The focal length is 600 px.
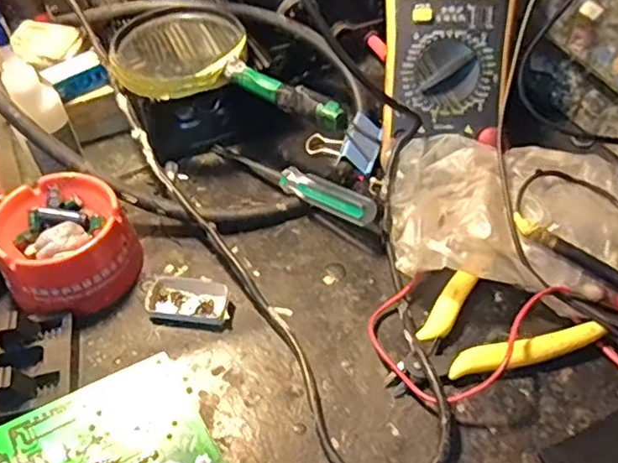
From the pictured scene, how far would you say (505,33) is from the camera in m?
0.425

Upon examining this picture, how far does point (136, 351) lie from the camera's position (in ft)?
1.123

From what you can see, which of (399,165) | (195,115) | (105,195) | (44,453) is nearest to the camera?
(44,453)

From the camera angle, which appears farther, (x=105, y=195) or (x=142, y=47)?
(x=142, y=47)

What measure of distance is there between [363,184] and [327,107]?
0.282ft

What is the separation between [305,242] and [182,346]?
0.364 feet

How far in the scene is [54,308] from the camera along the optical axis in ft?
1.148

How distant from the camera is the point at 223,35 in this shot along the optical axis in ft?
1.488

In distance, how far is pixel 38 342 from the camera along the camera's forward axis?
1.098 ft

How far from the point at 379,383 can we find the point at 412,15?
25.1cm

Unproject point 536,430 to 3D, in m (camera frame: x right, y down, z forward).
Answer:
(0.116, 0.104, 0.308)

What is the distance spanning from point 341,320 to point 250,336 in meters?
0.056

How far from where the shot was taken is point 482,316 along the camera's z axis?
14.11 inches

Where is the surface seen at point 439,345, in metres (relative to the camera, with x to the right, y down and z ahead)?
(0.073, 0.066, 0.338)

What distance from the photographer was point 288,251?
0.397 metres

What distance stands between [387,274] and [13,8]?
0.362 m

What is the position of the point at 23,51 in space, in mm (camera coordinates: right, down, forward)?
(-219, -136, 454)

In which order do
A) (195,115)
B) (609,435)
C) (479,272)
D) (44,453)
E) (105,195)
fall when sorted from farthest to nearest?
1. (195,115)
2. (105,195)
3. (479,272)
4. (609,435)
5. (44,453)

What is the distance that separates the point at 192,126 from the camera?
1.566ft

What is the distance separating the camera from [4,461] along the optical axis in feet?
0.838

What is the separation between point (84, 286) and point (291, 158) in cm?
18.9

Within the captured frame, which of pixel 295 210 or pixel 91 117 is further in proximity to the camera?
pixel 91 117

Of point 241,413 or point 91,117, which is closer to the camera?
point 241,413
